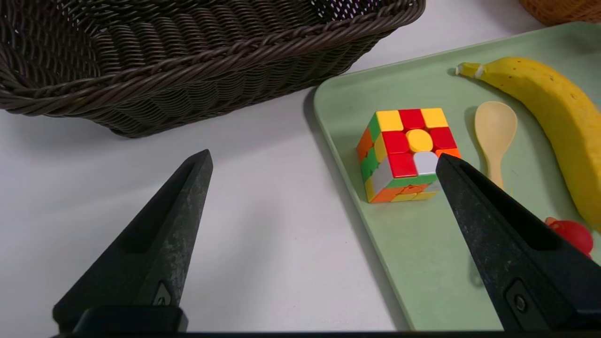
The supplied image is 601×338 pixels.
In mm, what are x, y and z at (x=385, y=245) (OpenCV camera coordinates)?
(68, 59, 241)

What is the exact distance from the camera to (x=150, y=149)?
0.861 feet

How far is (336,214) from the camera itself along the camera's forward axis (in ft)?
0.822

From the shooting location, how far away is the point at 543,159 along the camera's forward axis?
288 mm

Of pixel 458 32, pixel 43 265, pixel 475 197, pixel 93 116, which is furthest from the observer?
pixel 458 32

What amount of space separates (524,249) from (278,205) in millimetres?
190

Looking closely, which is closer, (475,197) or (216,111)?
(475,197)

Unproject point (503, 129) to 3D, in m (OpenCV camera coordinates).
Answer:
(0.196, -0.040, 0.289)

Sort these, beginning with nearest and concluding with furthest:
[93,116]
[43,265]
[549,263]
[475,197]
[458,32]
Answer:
[549,263]
[475,197]
[93,116]
[43,265]
[458,32]

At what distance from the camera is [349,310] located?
0.220 m

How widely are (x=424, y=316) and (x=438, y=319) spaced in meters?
0.010

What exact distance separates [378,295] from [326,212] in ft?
0.244

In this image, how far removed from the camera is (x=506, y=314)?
0.082m

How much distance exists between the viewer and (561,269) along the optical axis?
0.069 m

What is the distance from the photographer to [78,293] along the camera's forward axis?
63mm

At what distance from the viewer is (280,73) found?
0.804 feet

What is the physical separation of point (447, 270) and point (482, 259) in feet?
0.533

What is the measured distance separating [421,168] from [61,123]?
0.999 ft

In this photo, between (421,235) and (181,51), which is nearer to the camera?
(421,235)

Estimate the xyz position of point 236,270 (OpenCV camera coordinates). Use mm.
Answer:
(-48, 74, 226)

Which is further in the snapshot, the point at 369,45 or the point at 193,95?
the point at 369,45

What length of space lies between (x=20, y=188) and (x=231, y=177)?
166 mm

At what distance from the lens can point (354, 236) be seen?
24.4cm
